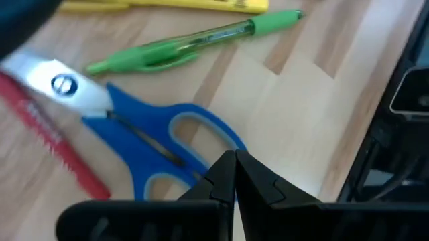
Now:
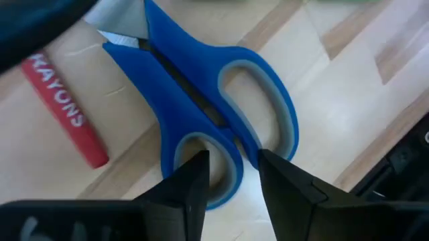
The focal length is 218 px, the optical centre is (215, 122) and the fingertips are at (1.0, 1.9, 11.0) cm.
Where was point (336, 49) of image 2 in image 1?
[279, 66]
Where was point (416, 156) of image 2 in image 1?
[395, 127]
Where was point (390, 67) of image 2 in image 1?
[332, 62]
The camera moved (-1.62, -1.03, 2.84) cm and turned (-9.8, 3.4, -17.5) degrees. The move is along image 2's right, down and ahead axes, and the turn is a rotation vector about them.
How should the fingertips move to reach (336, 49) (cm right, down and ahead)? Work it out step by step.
Match in image 1: (279, 66)
Lens distortion: small
Corrected for the turn = (279, 66) rotated by (9.8, -3.4, 17.5) degrees = (288, 47)
Disparity in x = 288 - 336 = -48 px
Pixels from centre = 288 - 215 = 73 px
Depth = (focal length * move right - pixels from centre * move ahead) / disparity = (218 * (-1.62) - 73 * 2.84) / (-48) = (-353.16 - 207.32) / (-48) = -560.48 / (-48) = 11.7 cm
Right of the camera = (x - centre x) * depth / focal length = (336 - 215) * 11.7 / 218 = 6.5 cm
Down from the camera = (y - centre y) * depth / focal length = (49 - 122) * 11.7 / 218 = -3.9 cm
From the fingertips = (right, down, depth) - fingertips = (6.5, -3.9, 11.7) - (1.0, 1.9, 11.0) = (5.5, -5.8, 0.7) cm
Between the fingers? no
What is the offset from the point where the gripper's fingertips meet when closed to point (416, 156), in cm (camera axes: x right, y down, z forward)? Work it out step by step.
Match in image 1: (395, 127)
Lens distortion: small
Corrected for the turn = (395, 127) rotated by (9.8, -3.4, 17.5) degrees = (369, 140)
Disparity in x = 369 - 416 = -47 px
Pixels from centre = 369 - 215 = 154 px
Depth = (focal length * move right - pixels from centre * move ahead) / disparity = (218 * (-1.62) - 154 * 2.84) / (-47) = (-353.16 - 437.36) / (-47) = -790.52 / (-47) = 16.8 cm
Right of the camera: about 15.7 cm
Down from the camera: about 2.6 cm
From the fingertips = (right, down, depth) - fingertips = (15.7, 2.6, 16.8) - (1.0, 1.9, 11.0) = (14.7, 0.7, 5.8) cm
Between the fingers? no
